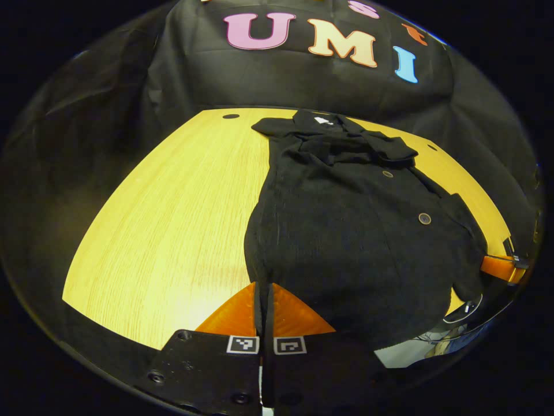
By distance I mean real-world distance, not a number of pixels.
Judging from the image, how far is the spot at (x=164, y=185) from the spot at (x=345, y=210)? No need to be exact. 10 in
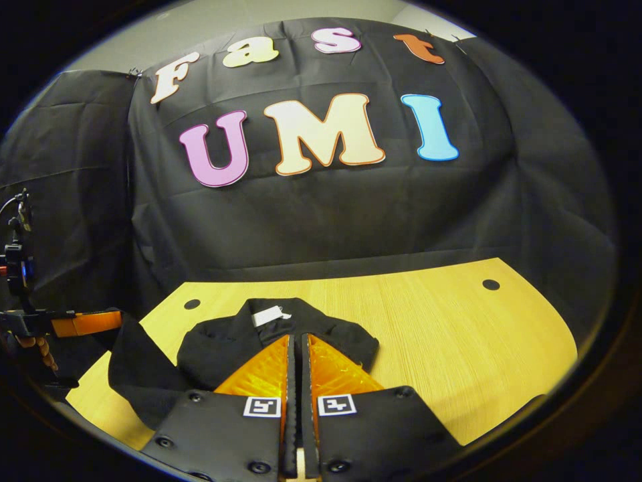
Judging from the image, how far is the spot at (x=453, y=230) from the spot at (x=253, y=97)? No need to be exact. 36 in
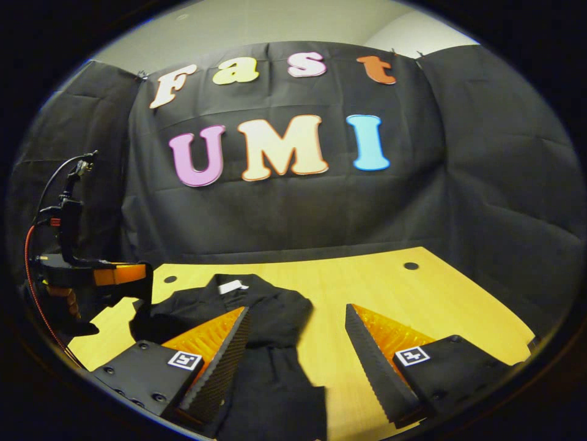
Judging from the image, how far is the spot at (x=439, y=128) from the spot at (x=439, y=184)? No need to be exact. 14 in
